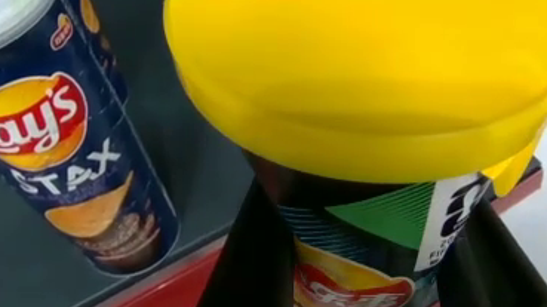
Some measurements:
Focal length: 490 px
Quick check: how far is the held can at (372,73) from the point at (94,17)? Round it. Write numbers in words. Thirty-three centimetres
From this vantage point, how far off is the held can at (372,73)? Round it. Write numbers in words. Six centimetres
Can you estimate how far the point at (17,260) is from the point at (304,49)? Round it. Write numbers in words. Thirty-three centimetres
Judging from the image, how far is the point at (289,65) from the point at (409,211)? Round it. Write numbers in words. Three centimetres
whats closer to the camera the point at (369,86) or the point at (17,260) The point at (369,86)
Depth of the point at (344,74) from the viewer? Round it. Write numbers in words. Seven centimetres
